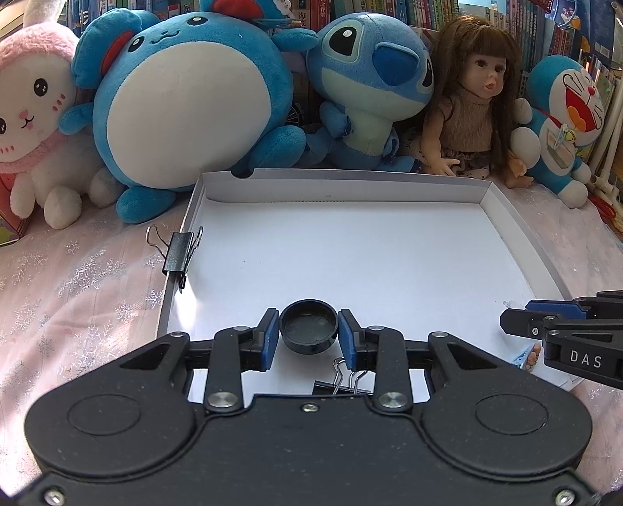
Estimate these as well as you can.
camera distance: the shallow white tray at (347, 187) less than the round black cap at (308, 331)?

Nope

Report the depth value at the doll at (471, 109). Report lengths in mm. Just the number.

288

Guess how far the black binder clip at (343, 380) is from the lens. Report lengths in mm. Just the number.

156

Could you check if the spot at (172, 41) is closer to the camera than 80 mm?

Nope

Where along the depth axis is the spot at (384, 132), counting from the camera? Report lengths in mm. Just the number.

289

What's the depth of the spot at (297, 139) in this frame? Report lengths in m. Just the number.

0.253

